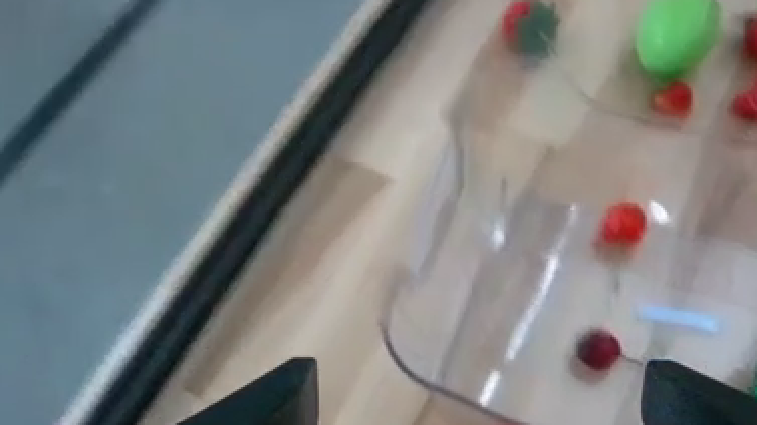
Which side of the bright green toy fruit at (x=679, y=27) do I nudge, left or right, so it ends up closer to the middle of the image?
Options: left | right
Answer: right
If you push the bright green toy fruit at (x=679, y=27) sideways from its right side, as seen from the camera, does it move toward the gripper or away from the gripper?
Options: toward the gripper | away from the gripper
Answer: toward the gripper
